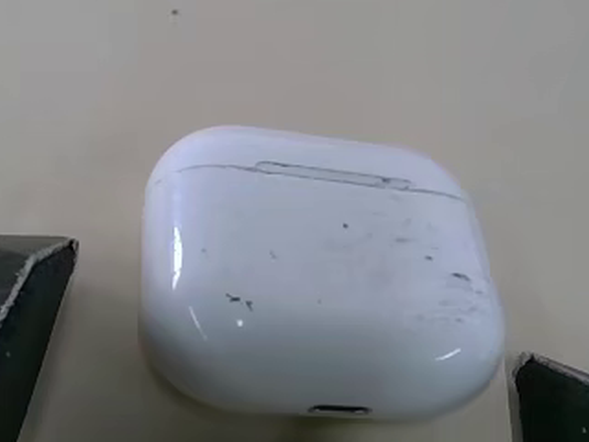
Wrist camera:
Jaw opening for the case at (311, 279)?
2 inches
